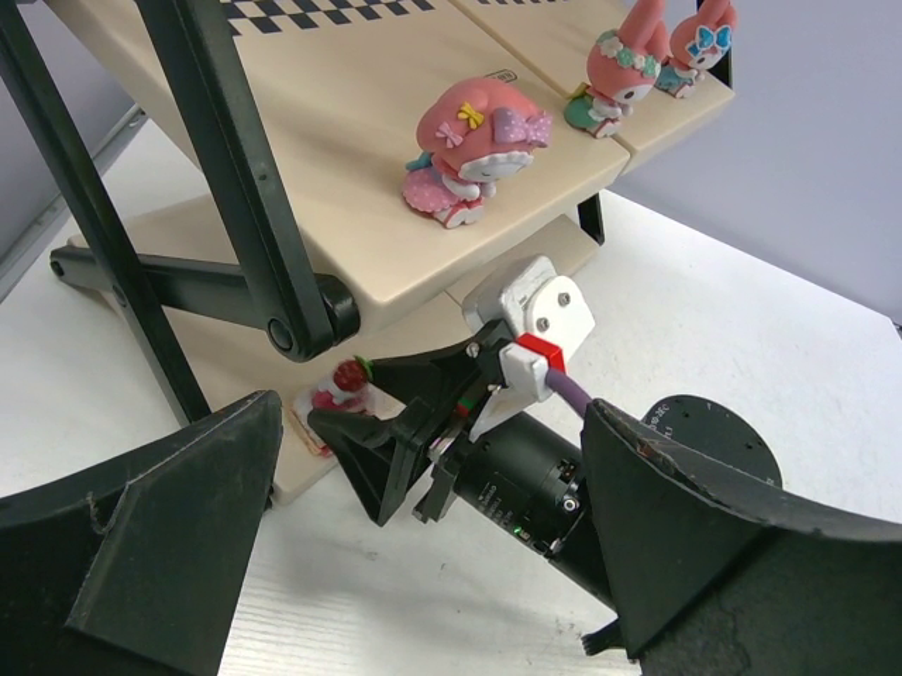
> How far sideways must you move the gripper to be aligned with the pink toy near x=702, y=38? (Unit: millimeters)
182 to the right
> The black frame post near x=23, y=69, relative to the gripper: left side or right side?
left
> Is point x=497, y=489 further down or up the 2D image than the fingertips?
down
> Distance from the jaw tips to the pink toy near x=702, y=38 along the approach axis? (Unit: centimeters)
34.0
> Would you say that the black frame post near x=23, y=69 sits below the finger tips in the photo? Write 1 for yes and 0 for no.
0
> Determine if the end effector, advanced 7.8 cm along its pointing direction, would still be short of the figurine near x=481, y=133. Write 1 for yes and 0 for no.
1
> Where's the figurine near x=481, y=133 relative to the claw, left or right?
right
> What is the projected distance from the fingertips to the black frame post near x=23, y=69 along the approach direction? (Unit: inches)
6.2
